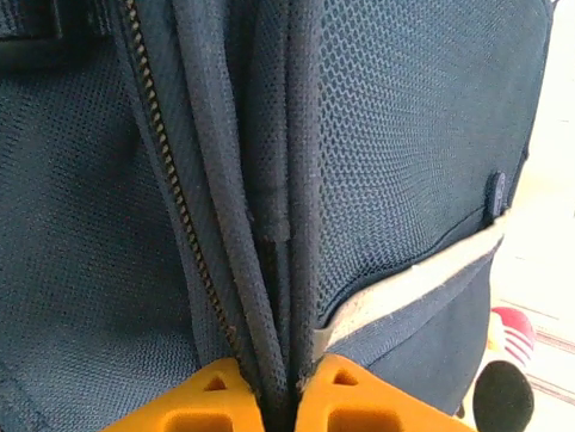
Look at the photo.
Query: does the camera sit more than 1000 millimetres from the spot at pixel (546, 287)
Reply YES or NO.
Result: NO
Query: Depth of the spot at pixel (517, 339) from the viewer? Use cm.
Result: 58.0 centimetres
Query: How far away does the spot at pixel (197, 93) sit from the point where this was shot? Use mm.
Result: 66 millimetres
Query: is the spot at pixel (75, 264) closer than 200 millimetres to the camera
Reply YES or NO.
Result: YES
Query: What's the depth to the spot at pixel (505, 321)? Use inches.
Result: 23.3 inches
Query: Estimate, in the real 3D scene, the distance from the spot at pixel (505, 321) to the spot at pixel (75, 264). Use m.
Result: 0.599 metres
